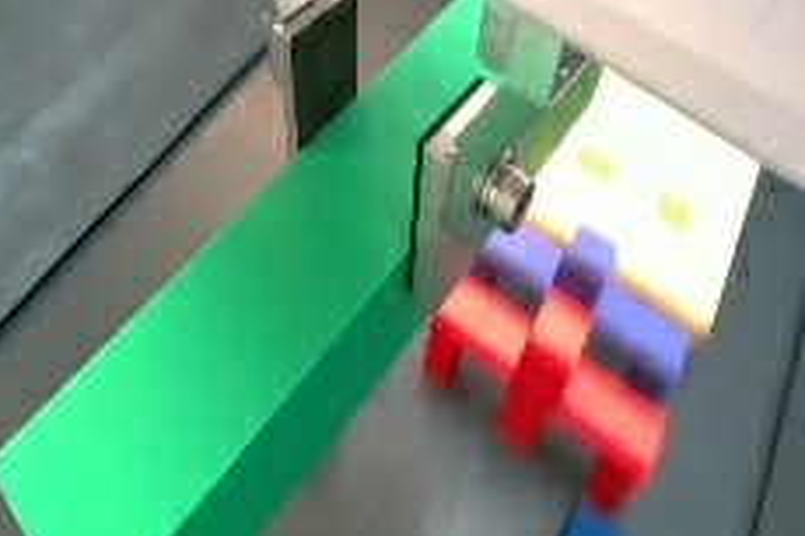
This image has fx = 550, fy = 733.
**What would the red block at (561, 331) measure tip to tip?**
The real-world length of the red block at (561, 331) comes to approximately 4.0 inches.

